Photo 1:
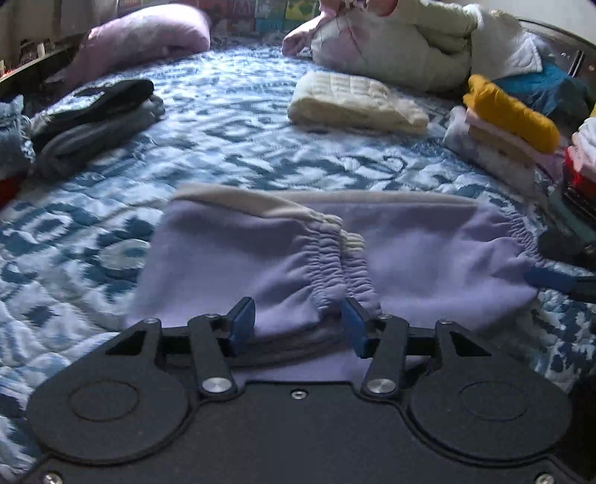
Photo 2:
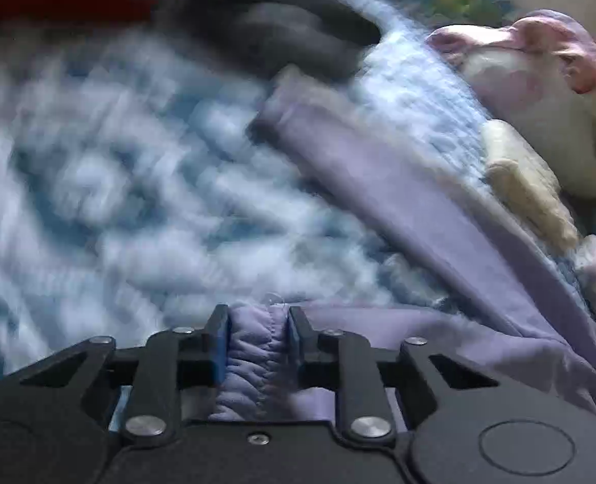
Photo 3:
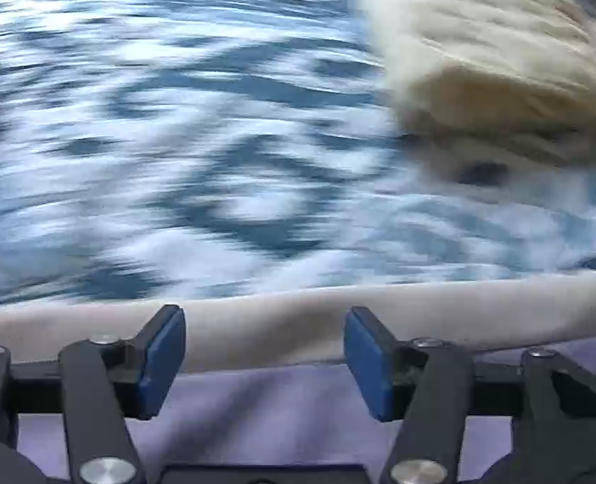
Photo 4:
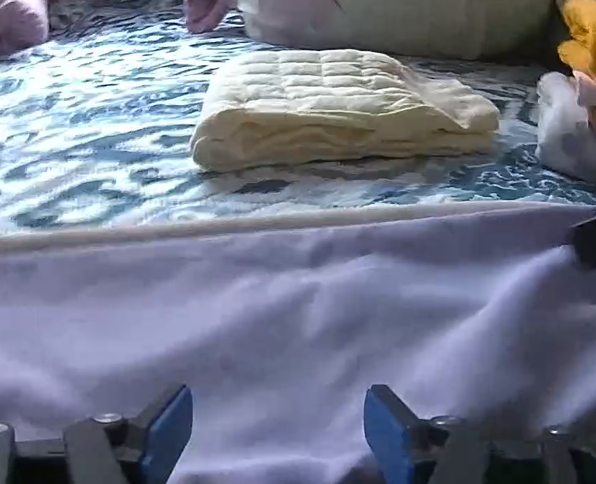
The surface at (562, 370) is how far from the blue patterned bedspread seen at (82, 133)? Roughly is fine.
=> 46 cm
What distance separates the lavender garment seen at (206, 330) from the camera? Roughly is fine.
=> 22 cm
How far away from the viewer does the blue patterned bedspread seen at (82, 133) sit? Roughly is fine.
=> 48 cm
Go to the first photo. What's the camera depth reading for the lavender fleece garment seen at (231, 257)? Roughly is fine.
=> 19 cm
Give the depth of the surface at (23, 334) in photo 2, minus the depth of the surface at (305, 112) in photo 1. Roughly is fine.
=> -31 cm
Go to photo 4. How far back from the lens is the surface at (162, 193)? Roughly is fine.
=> 36 cm
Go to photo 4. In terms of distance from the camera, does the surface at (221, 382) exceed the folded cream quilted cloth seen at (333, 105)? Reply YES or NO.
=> NO
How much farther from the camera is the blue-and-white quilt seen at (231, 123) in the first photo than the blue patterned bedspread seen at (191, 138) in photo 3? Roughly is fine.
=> 14 cm
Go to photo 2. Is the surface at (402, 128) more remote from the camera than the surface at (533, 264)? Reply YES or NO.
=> YES
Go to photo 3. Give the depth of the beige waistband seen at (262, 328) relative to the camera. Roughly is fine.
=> 19 cm
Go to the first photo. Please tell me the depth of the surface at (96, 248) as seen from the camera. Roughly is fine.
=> 21 cm
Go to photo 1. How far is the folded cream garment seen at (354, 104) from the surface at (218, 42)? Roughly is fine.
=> 134 cm
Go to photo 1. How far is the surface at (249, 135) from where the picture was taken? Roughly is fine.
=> 39 cm
